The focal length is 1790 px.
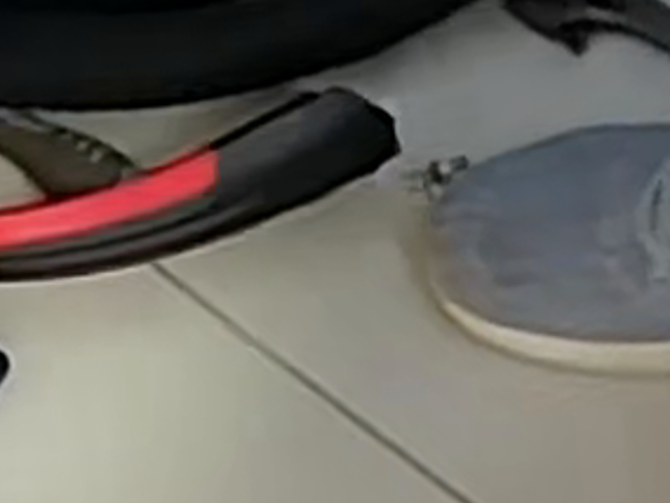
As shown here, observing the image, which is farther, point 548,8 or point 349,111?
point 548,8

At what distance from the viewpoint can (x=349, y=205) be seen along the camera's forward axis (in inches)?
29.78

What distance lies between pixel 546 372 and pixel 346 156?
0.128 m

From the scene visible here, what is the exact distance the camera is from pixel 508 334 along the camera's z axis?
29.74 inches

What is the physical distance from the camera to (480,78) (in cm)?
80.0

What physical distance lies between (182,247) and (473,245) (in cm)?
11.9

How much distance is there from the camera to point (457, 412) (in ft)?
2.480

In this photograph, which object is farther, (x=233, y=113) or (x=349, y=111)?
(x=233, y=113)

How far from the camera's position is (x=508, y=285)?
734 mm

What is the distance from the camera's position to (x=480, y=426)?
757mm

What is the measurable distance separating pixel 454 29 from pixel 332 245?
0.117 m

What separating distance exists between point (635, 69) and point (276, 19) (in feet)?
0.527

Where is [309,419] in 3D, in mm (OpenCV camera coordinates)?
(-11, 70, 749)

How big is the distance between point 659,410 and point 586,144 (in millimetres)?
115

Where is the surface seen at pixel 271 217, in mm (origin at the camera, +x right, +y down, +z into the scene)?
(-26, -14, 741)

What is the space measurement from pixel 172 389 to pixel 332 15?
0.176 meters

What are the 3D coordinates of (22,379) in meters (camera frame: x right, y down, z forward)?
(-0.131, 0.053, 0.741)

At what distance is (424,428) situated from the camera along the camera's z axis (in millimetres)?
755

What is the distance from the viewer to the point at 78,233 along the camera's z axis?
0.709 metres

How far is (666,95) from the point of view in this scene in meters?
0.807

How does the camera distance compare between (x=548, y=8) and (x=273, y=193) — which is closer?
(x=273, y=193)
